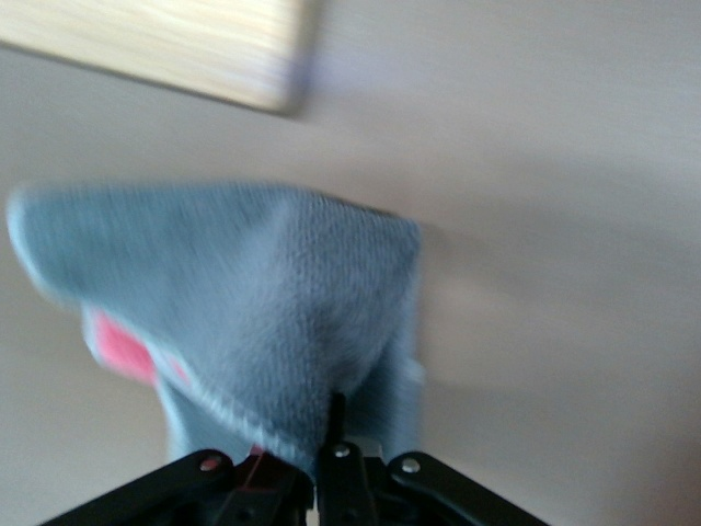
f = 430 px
Q: Which is closer to where the photo was taken from, the point at (574, 471) or the cloth near (263, 317)?
A: the cloth near (263, 317)
Q: Which is closer to where the photo was taken from, the point at (129, 500) or the point at (19, 70)?
A: the point at (129, 500)
Q: Which is closer to where the photo was taken from, the point at (234, 103) or the point at (489, 411)?
A: the point at (234, 103)
Q: Find the depth of the point at (159, 148).
A: 15.4cm
Q: Based on this photo, what's the distance between the cloth near (263, 317) and the point at (610, 174)?
A: 12.0cm
Q: Let me check the distance from the point at (489, 411) to the point at (234, 103).
A: 15.2cm
